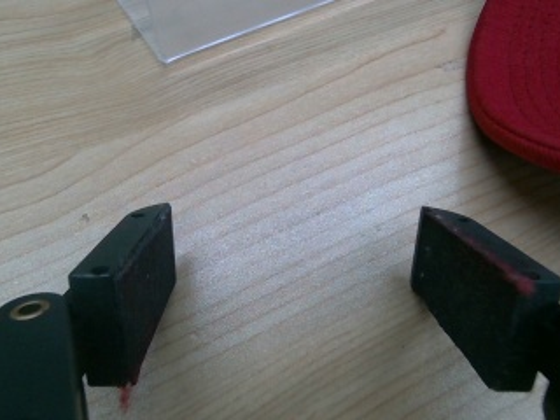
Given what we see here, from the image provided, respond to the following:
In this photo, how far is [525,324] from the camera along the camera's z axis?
0.08 m

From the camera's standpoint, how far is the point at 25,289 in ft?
0.47

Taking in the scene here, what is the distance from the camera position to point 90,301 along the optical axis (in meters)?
0.07

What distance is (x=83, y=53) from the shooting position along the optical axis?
0.659 ft

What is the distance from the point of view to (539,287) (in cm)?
7.9

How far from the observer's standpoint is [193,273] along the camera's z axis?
0.15m

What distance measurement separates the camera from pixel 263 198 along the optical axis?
0.569 feet

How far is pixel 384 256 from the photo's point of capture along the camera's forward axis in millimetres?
169

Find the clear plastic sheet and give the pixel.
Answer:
[224, 23]
